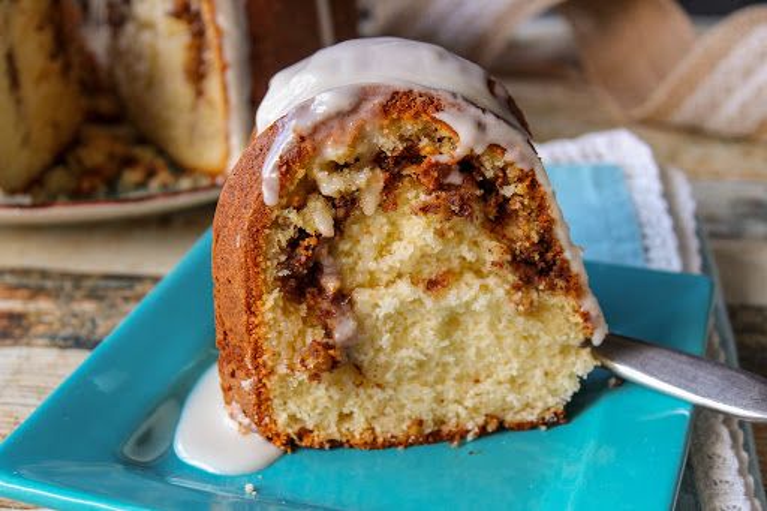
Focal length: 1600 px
- So how far away from us is the icing pooled on plate near (217, 433) in this picture? (Unit: mm)
- Approx. 362 mm
